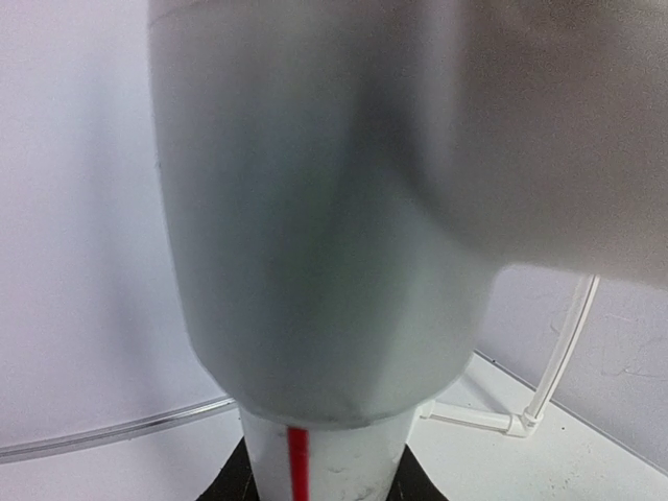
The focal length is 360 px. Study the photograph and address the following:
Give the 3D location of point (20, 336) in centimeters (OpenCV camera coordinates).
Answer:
(-41.1, 12.5, 34.5)

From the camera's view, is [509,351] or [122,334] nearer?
[122,334]

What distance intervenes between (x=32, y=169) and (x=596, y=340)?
2.750 feet

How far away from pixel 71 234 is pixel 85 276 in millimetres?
57

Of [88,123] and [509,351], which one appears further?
[509,351]

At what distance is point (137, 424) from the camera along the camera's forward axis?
1.489ft

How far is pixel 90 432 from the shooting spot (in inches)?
16.44

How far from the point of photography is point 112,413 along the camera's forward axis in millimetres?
443

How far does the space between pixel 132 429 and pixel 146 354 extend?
0.430 ft

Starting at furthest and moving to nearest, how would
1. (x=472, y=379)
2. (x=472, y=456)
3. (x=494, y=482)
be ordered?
(x=472, y=379), (x=472, y=456), (x=494, y=482)

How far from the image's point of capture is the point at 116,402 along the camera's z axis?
444mm

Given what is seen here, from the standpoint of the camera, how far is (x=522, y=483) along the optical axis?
364 millimetres

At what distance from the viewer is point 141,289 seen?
42.8cm

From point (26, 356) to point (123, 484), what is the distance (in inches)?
8.67

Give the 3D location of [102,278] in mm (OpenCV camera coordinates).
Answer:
(-286, 44, 395)

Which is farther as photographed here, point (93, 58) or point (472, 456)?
point (472, 456)

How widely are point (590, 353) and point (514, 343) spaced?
0.519ft

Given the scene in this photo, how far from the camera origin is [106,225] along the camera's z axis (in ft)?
1.248

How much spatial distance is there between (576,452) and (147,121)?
766mm

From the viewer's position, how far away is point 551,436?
43.1 cm

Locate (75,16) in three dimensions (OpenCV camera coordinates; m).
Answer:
(-0.282, -0.258, 0.275)

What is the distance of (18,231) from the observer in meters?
0.317

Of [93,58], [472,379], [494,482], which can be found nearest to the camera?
[93,58]
